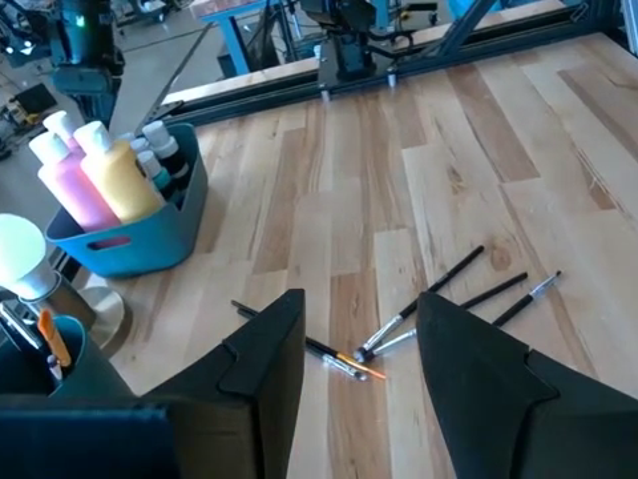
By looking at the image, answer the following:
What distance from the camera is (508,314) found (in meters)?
0.328

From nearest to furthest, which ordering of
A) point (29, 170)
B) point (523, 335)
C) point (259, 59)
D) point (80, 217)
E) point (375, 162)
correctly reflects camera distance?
point (523, 335)
point (80, 217)
point (375, 162)
point (259, 59)
point (29, 170)

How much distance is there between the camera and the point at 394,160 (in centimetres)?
52.1

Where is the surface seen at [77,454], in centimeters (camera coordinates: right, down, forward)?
(-2.0, 1.8, 3.5)

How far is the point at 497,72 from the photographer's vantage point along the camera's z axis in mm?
608

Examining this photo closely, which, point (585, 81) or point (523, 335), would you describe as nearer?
point (523, 335)

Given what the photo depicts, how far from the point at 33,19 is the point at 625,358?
59.4cm

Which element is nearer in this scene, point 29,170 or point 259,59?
point 259,59

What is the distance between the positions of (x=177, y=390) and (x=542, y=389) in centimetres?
5.2

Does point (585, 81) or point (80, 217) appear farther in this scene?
point (585, 81)

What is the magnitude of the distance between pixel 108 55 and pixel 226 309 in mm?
289

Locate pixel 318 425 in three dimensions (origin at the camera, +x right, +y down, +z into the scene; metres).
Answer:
(0.000, 0.133, 0.308)

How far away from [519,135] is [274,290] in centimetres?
33.1

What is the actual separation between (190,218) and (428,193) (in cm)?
26.8

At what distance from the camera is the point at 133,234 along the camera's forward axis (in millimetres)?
436

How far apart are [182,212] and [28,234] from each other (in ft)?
0.497

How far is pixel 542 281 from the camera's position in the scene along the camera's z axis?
340mm

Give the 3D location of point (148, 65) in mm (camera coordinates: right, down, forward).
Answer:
(-1607, -1632, 4057)

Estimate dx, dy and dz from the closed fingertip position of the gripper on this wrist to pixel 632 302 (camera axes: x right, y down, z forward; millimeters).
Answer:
(219, 27, 201)

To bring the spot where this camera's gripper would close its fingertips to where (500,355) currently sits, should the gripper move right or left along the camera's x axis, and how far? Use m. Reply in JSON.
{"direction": "right", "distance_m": 0.019}

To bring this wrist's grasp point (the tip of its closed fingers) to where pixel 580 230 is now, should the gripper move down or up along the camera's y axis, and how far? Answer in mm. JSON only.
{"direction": "up", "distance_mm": 27}

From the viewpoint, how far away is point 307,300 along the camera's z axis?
398 mm

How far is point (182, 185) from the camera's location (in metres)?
0.545

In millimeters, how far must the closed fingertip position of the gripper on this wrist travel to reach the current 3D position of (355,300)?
276

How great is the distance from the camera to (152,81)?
3.662 m

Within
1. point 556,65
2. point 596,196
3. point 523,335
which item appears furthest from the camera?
point 556,65

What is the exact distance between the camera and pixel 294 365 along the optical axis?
0.284 ft
